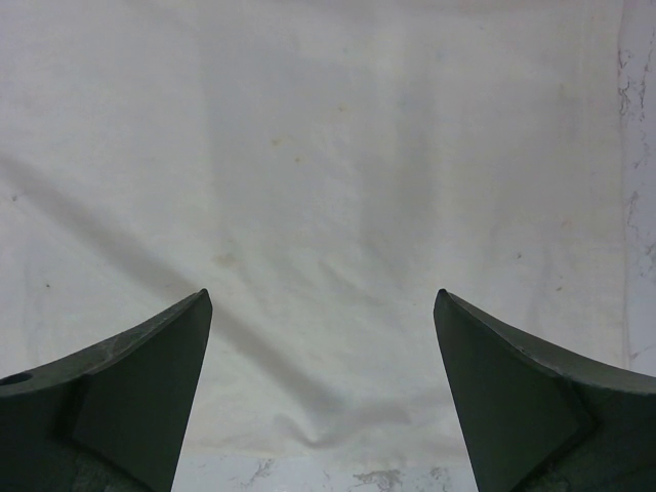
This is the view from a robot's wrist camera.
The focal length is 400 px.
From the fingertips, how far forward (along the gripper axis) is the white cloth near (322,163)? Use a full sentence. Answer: The approach-axis offset between the TCP and the white cloth near (322,163) is 14.0 centimeters.
